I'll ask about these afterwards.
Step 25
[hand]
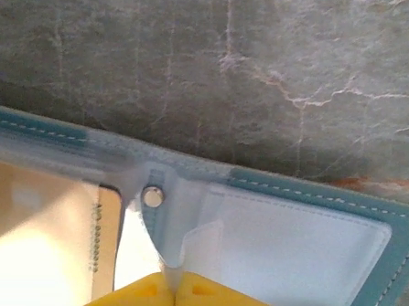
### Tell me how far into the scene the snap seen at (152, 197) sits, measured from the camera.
11 centimetres

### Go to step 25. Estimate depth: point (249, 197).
12 centimetres

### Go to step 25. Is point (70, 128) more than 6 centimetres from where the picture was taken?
yes

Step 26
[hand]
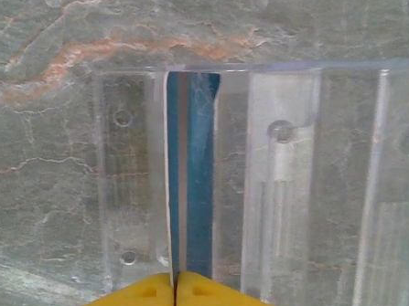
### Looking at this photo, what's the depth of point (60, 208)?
15 centimetres

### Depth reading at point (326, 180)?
17 centimetres

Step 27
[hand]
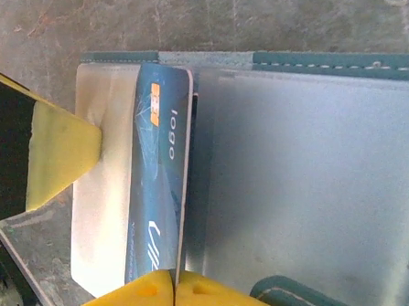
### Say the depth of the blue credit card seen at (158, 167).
10 centimetres

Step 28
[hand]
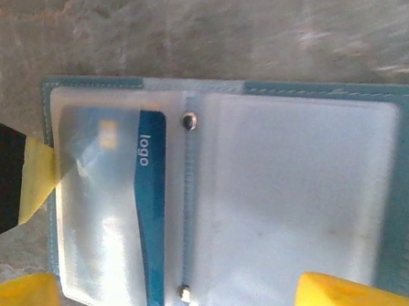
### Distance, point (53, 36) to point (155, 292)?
12 centimetres

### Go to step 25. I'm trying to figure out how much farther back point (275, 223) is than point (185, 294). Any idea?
4 centimetres

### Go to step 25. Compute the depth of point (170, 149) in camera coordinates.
12 centimetres

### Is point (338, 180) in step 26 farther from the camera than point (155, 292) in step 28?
yes

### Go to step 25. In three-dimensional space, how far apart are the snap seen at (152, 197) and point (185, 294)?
4 centimetres

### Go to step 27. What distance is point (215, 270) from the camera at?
11 centimetres

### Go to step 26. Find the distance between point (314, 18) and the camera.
15 centimetres

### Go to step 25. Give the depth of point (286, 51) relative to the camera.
11 centimetres

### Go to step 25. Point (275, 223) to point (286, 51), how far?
5 centimetres

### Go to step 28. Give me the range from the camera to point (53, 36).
16 centimetres

